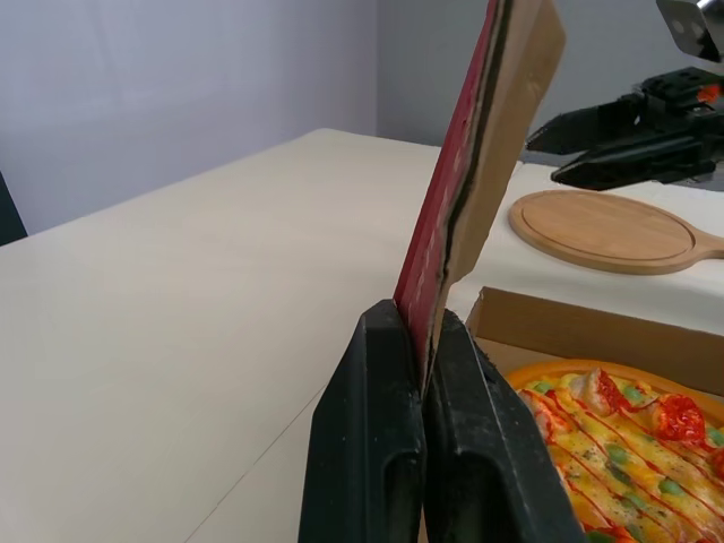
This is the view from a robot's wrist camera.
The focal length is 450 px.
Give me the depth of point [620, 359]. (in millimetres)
298 mm.

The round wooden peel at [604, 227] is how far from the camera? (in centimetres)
49.5 cm.

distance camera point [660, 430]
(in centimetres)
23.7 cm.

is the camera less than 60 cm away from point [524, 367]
Yep.

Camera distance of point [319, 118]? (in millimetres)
897 mm.

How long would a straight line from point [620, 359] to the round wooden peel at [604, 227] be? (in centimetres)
24.4 cm.

